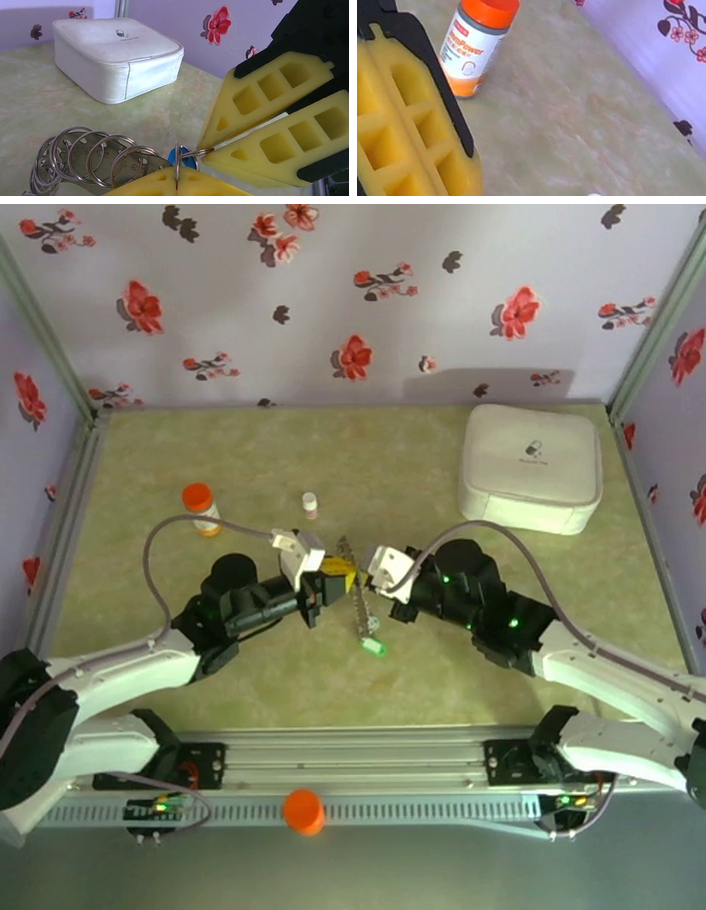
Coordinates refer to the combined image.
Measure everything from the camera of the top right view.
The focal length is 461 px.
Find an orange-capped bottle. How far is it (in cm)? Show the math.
Position in the image: (478, 38)
Opposite edges: (450, 25), (498, 49)
Apparent size = sqrt((498 - 450)^2 + (49 - 25)^2) = 54 px
Real size ≈ 4.9 cm
Depth = focal length * real size / apparent size = 461 * 4.9 / 54 = 41.8 cm
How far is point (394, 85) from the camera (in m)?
0.102
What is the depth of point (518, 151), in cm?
46.0
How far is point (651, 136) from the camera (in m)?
0.576
